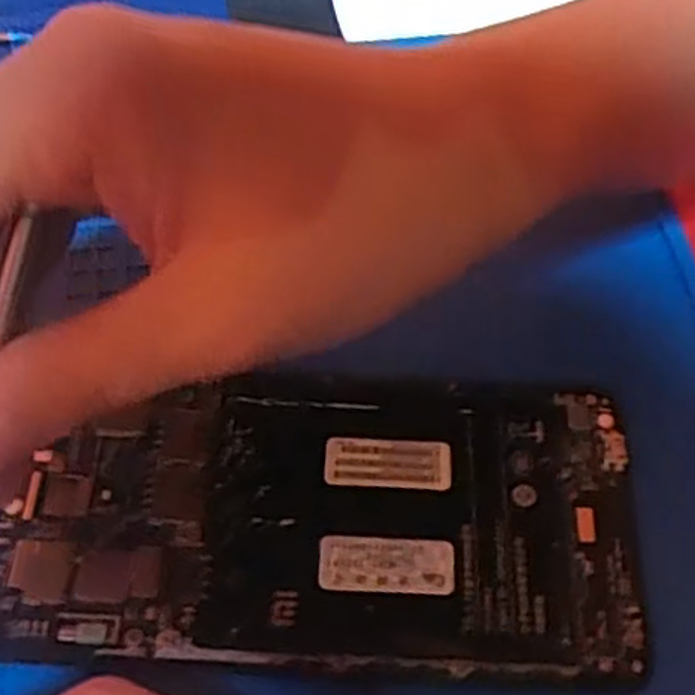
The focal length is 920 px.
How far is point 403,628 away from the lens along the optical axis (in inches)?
8.00

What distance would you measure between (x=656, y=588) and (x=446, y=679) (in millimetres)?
53

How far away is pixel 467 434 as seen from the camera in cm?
23.0

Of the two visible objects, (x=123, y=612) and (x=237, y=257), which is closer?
(x=237, y=257)

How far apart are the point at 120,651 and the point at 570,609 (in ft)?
0.324

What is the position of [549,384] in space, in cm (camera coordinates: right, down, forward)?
(5.2, 0.9, 23.8)

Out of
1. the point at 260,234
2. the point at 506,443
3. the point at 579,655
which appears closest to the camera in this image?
the point at 260,234

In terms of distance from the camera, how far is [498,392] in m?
0.236

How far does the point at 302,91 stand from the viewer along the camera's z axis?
15.9 cm

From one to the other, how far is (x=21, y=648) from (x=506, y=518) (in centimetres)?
11.2

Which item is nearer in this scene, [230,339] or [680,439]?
[230,339]

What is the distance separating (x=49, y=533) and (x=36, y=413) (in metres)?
0.053

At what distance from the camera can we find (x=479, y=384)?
237 mm

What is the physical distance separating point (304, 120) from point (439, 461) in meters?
0.101

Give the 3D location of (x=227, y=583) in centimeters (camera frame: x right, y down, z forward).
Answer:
(-2.7, 5.3, 20.6)

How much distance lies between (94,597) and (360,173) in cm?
11.2

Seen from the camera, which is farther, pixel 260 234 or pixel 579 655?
pixel 579 655

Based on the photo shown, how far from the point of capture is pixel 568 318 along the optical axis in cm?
25.1

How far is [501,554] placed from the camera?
0.701 ft

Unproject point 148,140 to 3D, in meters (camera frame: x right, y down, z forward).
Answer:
(-0.032, -0.033, 0.145)

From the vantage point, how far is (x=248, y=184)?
15.0 centimetres

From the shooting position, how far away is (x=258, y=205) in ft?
0.495

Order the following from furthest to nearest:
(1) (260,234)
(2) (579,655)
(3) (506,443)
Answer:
(3) (506,443) → (2) (579,655) → (1) (260,234)
